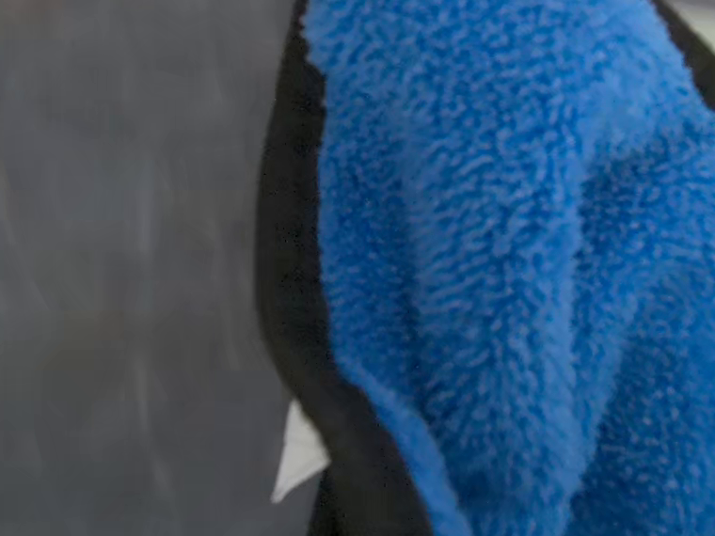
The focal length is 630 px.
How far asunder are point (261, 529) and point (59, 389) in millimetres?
42

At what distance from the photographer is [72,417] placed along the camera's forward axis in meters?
0.112

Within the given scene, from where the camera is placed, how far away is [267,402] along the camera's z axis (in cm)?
12.1

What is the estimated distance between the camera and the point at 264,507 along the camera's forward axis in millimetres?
122

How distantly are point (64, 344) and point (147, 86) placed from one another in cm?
4.2

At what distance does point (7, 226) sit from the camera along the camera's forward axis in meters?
0.107

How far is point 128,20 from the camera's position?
110 mm

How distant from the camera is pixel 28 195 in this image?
0.108 m

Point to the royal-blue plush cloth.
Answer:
(599,263)

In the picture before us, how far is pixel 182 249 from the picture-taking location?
115 millimetres

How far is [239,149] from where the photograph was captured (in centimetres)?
11.6

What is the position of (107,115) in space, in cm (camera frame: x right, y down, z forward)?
(-4.1, -2.4, 11.0)

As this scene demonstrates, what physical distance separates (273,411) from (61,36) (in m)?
0.070

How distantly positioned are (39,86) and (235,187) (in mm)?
34

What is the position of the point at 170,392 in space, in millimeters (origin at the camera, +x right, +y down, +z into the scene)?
(-32, 20, 116)
